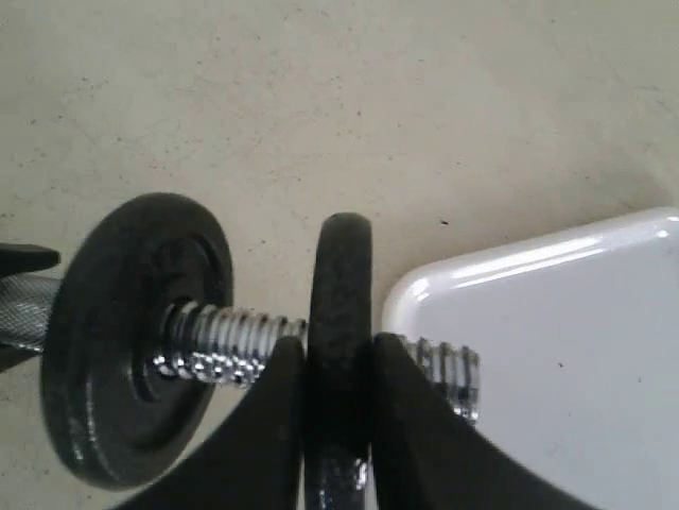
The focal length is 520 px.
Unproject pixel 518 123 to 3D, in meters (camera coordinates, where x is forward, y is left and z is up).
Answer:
(0.292, -0.100, 0.060)

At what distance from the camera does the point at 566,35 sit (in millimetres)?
298

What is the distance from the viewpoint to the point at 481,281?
0.283 m

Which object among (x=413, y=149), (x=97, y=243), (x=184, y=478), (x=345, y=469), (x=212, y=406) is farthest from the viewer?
(x=413, y=149)

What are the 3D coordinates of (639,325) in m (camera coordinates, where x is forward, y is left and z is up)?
(0.293, -0.167, -0.052)

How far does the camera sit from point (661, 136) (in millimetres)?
302

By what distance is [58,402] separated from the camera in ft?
0.455

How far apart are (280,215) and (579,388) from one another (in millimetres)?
187

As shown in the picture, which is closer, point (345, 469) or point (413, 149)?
point (345, 469)

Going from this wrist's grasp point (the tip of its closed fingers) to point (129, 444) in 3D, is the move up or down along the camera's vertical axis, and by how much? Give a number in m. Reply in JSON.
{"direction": "down", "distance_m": 0.033}

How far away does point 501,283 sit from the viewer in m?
0.284

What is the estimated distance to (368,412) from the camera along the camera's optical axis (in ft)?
0.324

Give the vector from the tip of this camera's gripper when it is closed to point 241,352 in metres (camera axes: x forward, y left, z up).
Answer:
(0.040, 0.029, -0.005)

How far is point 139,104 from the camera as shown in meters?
0.267

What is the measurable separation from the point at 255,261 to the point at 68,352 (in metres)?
0.136

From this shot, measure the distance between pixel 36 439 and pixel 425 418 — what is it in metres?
0.244

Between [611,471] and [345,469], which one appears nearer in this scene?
[345,469]

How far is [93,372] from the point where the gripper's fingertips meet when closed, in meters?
0.069

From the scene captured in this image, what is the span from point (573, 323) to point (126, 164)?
0.822 ft

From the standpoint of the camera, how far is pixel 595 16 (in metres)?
0.301

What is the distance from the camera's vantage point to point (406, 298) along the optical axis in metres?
0.273

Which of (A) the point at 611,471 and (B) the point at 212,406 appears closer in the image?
(B) the point at 212,406

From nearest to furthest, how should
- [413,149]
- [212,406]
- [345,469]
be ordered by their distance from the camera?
[345,469] → [212,406] → [413,149]

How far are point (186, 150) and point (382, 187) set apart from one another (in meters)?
0.104

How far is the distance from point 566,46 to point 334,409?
277mm

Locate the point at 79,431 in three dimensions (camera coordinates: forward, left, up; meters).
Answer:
(0.142, 0.069, -0.053)

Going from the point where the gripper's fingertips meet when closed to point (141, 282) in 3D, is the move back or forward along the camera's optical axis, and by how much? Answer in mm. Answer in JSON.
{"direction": "forward", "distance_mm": 39}
